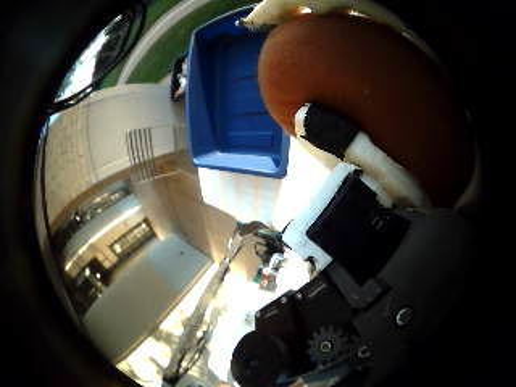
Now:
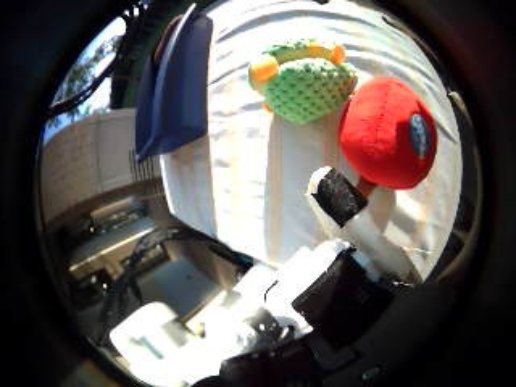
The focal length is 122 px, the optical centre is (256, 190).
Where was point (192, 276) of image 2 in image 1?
[185, 252]
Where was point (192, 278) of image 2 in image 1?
[185, 253]
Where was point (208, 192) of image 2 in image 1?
[272, 194]
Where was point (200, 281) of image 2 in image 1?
[193, 255]
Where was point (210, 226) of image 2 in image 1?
[264, 215]
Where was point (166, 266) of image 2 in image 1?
[156, 244]
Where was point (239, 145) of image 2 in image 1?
[310, 173]
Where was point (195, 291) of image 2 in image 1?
[188, 265]
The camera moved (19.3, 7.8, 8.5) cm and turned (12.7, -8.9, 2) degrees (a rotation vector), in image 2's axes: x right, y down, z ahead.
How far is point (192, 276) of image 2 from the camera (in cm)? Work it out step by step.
Match in image 1: (185, 252)
Lens distortion: too large to triangulate
Estimated depth ≈ 270.5 cm
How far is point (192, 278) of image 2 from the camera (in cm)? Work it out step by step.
Match in image 1: (185, 253)
Lens distortion: too large to triangulate
Estimated depth ≈ 264.9 cm
